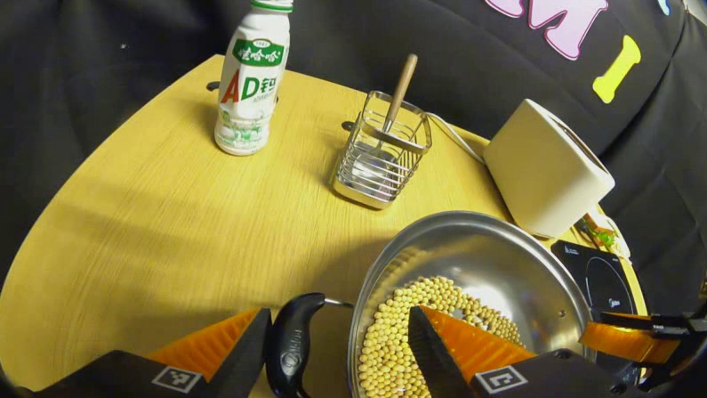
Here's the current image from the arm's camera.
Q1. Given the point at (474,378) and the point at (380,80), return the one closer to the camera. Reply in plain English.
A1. In this photo, of the point at (474,378) and the point at (380,80), the one closer to the camera is the point at (474,378).

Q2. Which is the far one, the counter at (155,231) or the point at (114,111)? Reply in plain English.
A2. Measured from the camera, the farther of the counter at (155,231) and the point at (114,111) is the point at (114,111).

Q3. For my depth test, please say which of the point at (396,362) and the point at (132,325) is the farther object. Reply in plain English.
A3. Out of the point at (396,362) and the point at (132,325), the one further from the camera is the point at (396,362).

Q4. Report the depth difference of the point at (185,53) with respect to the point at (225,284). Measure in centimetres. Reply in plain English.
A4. The depth of the point at (185,53) exceeds that of the point at (225,284) by 26.3 cm.

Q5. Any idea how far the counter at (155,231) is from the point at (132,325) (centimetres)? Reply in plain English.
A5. Measured point to point, the counter at (155,231) and the point at (132,325) are 9.5 cm apart.

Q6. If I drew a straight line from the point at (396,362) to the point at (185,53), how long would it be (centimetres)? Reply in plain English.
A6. Taking depth into account, the point at (396,362) and the point at (185,53) are 69.1 cm apart.

